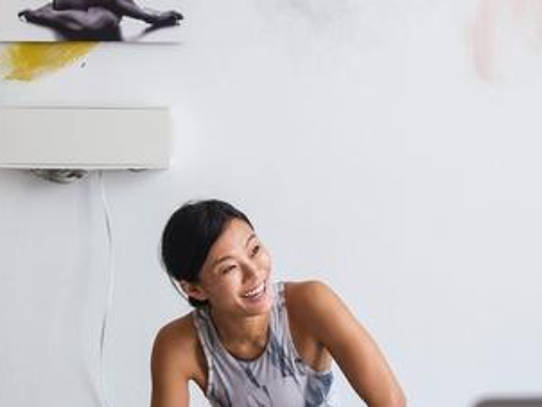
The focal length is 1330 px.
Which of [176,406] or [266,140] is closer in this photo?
[176,406]

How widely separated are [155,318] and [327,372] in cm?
121

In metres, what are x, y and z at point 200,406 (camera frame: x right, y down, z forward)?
(-0.21, 0.60, 3.90)

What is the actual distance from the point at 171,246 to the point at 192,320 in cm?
23

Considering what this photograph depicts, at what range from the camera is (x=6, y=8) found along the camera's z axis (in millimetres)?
3854

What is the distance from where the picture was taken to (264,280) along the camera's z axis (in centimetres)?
259

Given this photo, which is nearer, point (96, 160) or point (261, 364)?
point (261, 364)

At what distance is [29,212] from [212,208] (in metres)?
1.43

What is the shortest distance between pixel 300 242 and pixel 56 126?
780mm

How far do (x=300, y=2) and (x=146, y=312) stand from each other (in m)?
1.01

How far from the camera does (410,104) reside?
3.94 meters

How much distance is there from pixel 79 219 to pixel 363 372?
1.47m

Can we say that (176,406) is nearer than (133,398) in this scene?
Yes

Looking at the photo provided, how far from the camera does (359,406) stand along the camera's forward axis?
3.89 meters

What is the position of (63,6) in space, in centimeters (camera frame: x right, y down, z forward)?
(-59, -56, 386)

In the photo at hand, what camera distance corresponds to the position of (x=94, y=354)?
12.7ft

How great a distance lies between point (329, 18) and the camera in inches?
154

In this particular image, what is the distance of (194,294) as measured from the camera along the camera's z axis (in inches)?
104

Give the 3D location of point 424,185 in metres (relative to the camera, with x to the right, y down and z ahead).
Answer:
(0.45, -0.05, 3.94)

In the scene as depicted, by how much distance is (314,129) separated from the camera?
3.93m

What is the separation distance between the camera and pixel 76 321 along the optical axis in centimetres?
387
